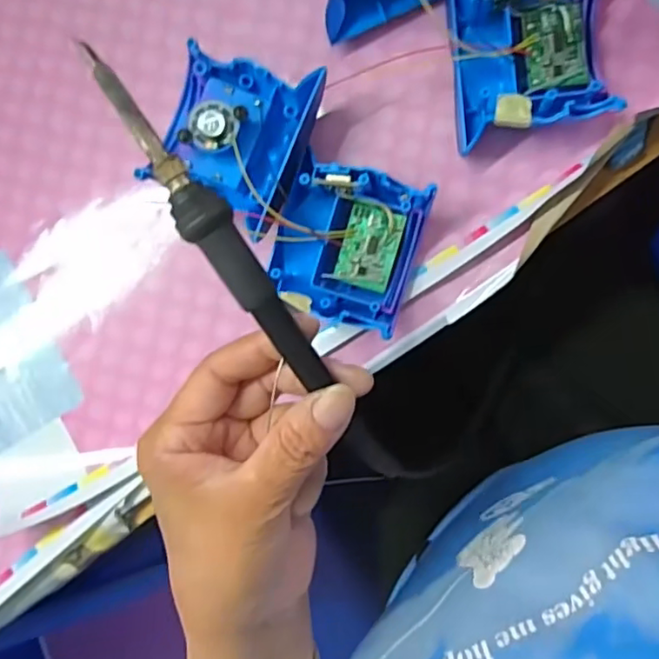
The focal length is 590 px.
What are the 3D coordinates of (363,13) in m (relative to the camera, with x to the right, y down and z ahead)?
(0.019, -0.178, 0.323)

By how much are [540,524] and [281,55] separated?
0.963 feet

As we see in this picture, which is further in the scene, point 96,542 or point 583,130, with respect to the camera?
point 96,542

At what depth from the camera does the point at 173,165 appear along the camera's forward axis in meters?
0.230

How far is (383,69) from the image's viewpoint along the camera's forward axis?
13.22 inches

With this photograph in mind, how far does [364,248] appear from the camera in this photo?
1.048 feet

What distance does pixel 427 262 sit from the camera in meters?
0.329

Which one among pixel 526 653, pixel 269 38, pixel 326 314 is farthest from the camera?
pixel 269 38

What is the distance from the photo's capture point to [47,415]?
0.366 meters

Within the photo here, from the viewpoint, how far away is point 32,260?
14.56 inches

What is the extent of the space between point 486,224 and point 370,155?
77mm

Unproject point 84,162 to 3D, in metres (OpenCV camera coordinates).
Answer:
(-0.152, -0.105, 0.368)

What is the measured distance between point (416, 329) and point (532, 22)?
0.578 feet

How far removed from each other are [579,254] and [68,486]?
1.204 feet

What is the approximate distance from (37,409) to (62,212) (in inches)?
4.77

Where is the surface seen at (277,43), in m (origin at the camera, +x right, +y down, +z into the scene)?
(-0.030, -0.169, 0.342)

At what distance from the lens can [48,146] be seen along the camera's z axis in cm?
37.0

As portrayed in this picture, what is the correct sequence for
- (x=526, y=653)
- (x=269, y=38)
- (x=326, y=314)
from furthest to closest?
(x=269, y=38), (x=326, y=314), (x=526, y=653)

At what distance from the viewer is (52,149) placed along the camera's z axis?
0.371 metres

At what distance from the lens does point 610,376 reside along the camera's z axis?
0.407m

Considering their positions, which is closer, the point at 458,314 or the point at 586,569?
the point at 586,569

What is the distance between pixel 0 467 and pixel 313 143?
0.268m

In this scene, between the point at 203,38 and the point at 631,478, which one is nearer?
the point at 631,478
